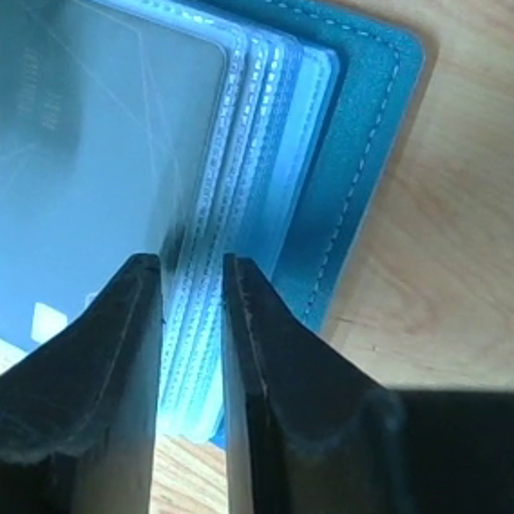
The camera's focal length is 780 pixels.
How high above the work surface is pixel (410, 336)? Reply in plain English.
Relative to the work surface, the height of pixel (410, 336) is 0.0cm.
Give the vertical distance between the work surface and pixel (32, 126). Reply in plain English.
Relative to the work surface, the height of pixel (32, 126) is 1.5cm.
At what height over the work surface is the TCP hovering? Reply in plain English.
The fingertips are 2.0cm off the work surface.
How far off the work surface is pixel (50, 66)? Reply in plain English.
Pixel (50, 66) is 1.5cm above the work surface.
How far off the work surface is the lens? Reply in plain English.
The lens's height over the work surface is 13.5cm.
